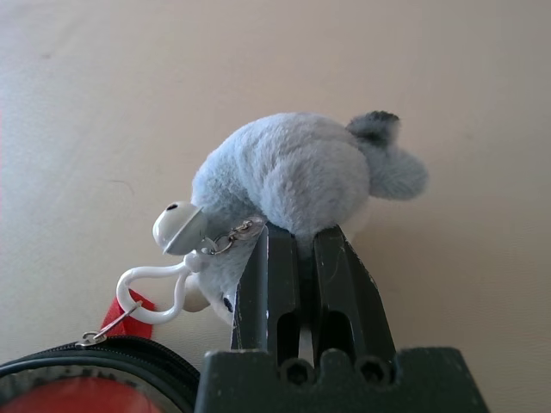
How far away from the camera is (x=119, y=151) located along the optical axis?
0.255 meters

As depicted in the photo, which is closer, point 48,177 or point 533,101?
point 533,101

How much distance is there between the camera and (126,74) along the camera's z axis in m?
0.317

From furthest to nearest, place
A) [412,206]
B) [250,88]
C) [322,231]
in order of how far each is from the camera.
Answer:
[250,88], [412,206], [322,231]

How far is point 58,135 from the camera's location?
294mm

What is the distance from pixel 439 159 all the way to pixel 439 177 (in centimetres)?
1.1

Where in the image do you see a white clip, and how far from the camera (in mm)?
[155,288], 179 mm

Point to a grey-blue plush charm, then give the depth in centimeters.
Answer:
(293, 173), 11.6 centimeters

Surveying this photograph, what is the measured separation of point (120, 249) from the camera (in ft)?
0.661

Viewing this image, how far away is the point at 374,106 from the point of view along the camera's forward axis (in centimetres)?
20.3

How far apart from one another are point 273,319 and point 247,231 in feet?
0.175

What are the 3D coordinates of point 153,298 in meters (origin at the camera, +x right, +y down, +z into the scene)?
(-0.062, 0.049, 0.177)

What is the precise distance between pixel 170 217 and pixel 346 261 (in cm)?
6.8

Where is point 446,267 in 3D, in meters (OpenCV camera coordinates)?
(0.073, 0.026, 0.142)

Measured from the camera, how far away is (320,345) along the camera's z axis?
8.7cm

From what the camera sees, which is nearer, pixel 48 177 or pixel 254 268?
pixel 254 268

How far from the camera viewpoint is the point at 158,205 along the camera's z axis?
212 millimetres

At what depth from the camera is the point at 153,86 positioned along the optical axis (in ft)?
0.954

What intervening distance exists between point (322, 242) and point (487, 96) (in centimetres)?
14.6
